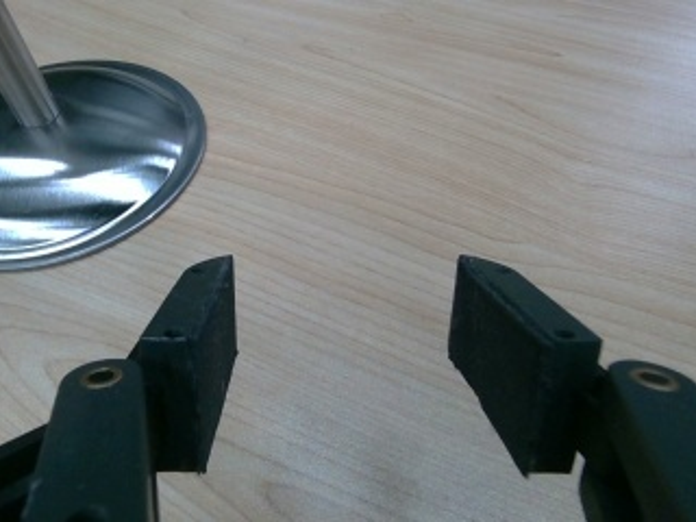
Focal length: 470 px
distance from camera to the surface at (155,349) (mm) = 68
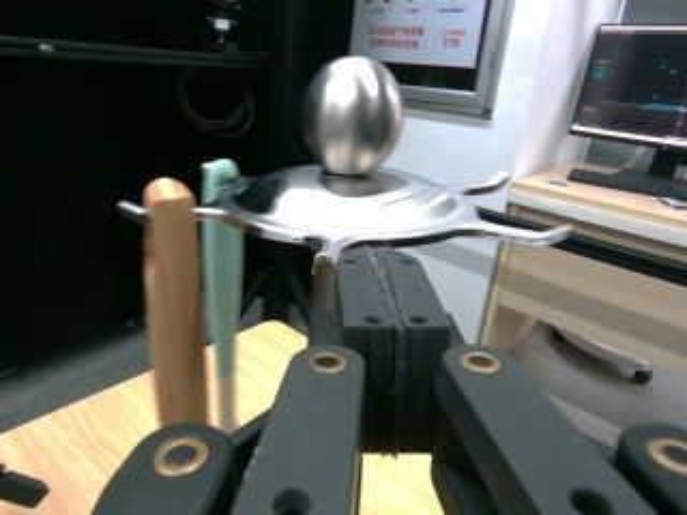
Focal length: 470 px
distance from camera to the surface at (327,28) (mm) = 1375
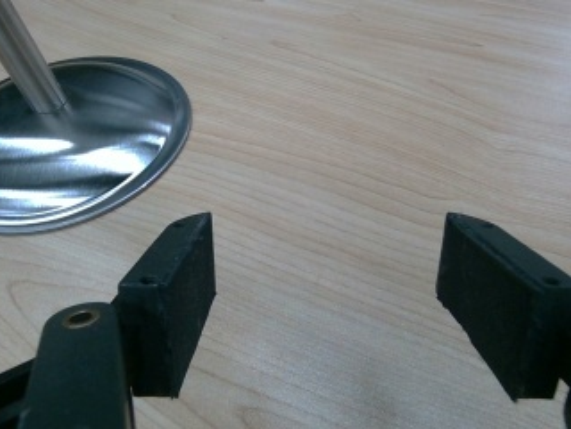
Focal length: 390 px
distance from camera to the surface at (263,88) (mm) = 250
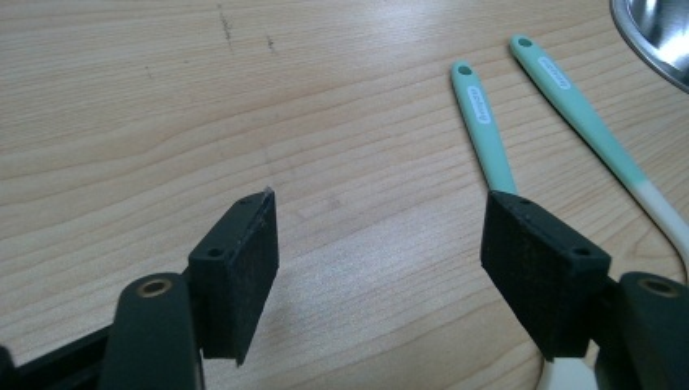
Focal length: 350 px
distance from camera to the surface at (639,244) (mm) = 157
